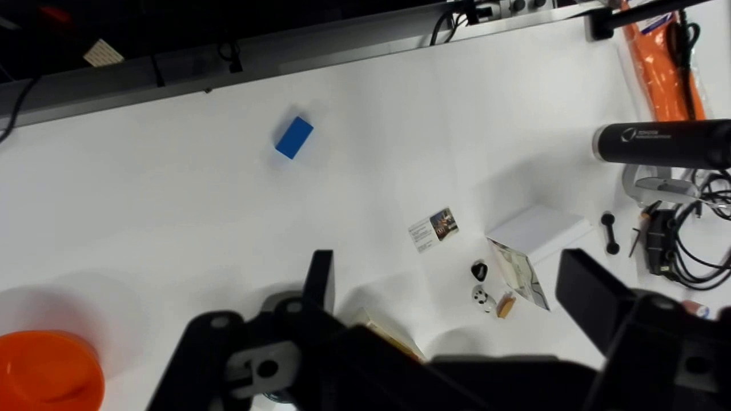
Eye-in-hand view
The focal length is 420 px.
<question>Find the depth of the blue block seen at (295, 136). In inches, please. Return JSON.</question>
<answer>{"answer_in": 25.2}</answer>
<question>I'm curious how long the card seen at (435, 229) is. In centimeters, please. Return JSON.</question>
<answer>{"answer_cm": 8.3}</answer>
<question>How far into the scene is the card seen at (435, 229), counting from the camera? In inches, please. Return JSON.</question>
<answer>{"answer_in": 29.1}</answer>
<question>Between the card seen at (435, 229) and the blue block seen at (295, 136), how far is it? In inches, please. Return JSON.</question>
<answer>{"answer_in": 11.4}</answer>
